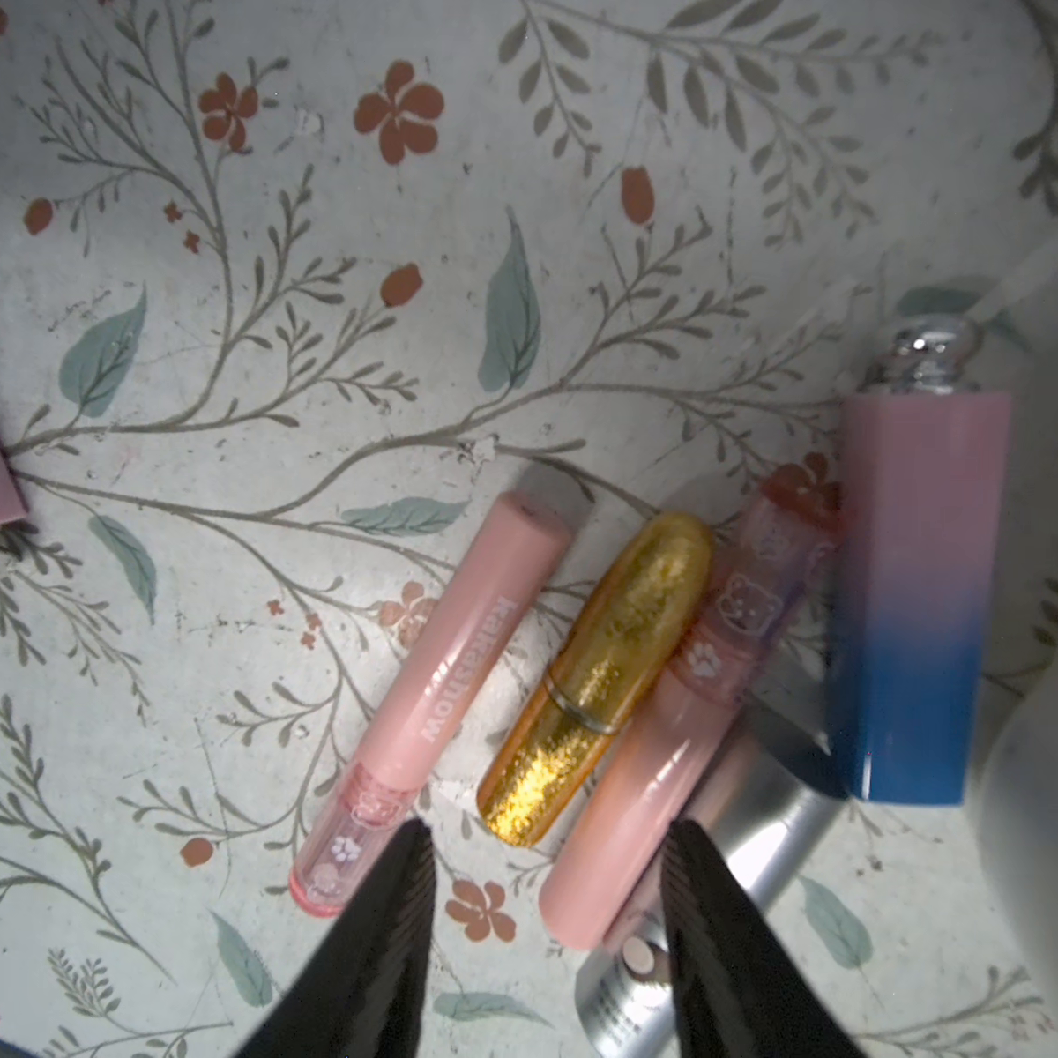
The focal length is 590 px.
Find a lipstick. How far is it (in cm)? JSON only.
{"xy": [597, 678], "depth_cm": 11.8}
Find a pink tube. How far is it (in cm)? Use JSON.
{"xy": [459, 659], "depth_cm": 12.4}
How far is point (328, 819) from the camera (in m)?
0.139
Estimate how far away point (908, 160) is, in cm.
10.7
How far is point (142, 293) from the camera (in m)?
0.131
